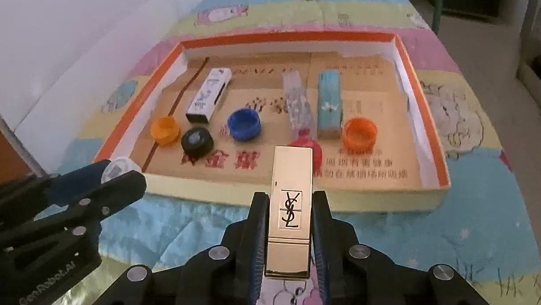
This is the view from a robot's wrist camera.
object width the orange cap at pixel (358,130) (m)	0.030
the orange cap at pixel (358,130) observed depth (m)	0.234
